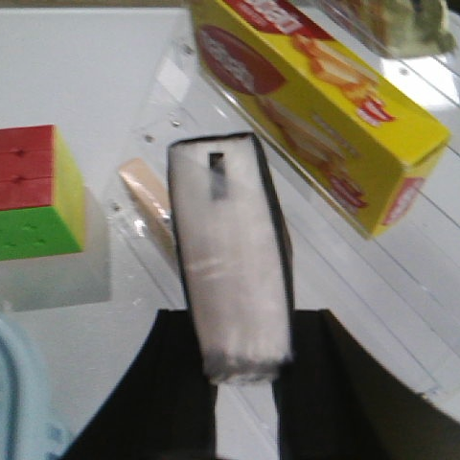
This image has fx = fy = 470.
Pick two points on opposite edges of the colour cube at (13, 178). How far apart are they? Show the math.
Actual size ≈ 12.2 cm
Endpoints: (9, 129), (20, 258)
Size in pixels = √((20 − 9)² + (258 − 129)²) = 129 px
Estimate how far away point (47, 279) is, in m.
0.459
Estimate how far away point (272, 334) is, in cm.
9.0
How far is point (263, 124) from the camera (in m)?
0.350
